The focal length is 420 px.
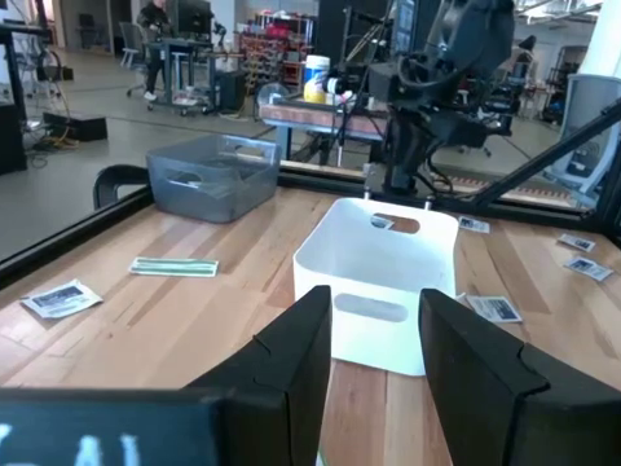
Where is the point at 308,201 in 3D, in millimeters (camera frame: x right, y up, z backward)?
(-2, 54, -717)

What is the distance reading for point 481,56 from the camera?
16.37 inches

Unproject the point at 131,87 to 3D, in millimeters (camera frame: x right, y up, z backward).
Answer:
(-2054, 1678, -5018)

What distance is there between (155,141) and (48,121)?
0.85m

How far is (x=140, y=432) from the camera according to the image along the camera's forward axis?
0.118 ft

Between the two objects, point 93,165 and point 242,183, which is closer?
point 242,183

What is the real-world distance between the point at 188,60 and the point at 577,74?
3660 mm

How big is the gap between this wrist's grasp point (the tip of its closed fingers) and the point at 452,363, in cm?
2.9

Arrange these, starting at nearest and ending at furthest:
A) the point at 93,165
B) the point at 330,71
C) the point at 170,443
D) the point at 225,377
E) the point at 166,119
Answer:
the point at 170,443 < the point at 225,377 < the point at 330,71 < the point at 93,165 < the point at 166,119

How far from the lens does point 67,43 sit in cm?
488.3

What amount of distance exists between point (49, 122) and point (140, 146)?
0.72 meters

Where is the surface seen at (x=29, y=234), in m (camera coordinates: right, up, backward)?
(-1.561, -0.012, -2.456)

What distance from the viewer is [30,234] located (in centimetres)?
245.7

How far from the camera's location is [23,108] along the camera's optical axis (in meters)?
3.72

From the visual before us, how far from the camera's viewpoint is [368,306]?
0.32m

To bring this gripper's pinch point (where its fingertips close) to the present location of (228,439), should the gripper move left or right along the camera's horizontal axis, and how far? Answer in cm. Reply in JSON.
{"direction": "left", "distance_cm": 2.6}

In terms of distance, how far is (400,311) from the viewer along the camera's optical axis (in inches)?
12.53

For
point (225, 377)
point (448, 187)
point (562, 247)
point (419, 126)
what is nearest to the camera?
point (225, 377)

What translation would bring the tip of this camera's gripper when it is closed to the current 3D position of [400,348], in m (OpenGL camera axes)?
(0.052, -0.071, -0.219)

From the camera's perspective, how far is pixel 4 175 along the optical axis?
10.945ft

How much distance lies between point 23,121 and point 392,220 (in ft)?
13.57

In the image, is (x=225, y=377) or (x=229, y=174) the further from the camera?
(x=229, y=174)

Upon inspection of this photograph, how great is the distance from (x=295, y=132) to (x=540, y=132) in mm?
2794

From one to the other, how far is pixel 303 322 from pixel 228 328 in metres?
0.32

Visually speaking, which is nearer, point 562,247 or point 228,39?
point 562,247

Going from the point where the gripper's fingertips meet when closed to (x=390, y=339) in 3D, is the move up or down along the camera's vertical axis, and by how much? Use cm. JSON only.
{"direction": "down", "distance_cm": 6.4}

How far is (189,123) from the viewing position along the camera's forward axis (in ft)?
14.34
